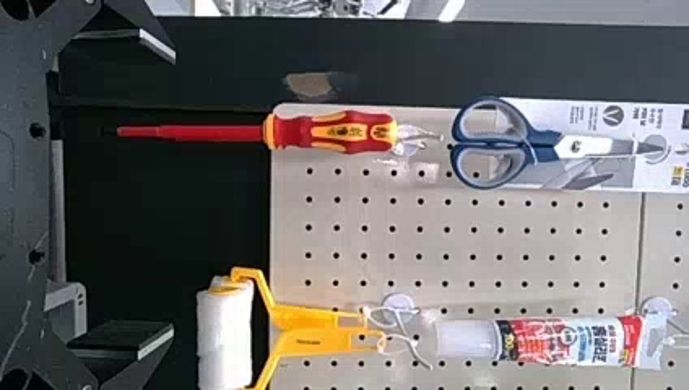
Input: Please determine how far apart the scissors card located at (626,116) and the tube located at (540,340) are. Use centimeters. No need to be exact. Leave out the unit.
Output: 20
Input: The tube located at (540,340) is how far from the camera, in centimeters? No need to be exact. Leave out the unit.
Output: 30
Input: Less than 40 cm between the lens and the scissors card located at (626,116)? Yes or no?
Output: yes
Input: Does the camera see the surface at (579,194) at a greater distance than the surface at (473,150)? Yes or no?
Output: yes
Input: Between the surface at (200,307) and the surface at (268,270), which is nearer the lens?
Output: surface at (200,307)
